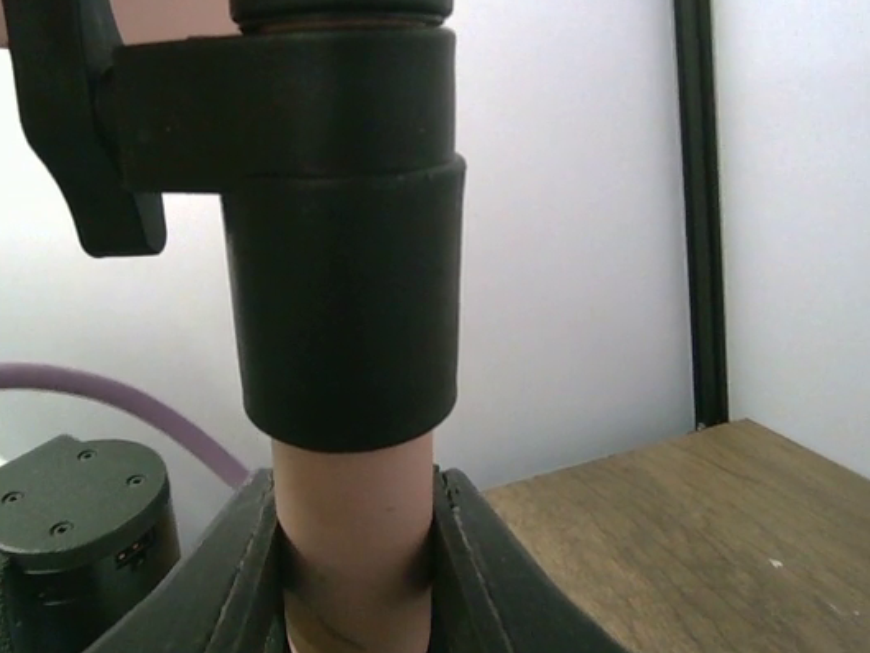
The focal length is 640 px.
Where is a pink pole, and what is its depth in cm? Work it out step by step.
Position in the image: (354, 525)
Opposite edges: (291, 556), (427, 551)
Size in pixels = sqrt((427 - 291)^2 + (556 - 551)^2) = 136 px
Actual size ≈ 1.7 cm
Depth = focal length * actual size / size in pixels = 640 * 1.7 / 136 = 8.0 cm
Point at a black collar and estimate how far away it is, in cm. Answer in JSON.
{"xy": [342, 278], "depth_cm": 6.6}
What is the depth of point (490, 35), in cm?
69.4
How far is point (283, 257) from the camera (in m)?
0.067
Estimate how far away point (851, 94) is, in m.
0.568
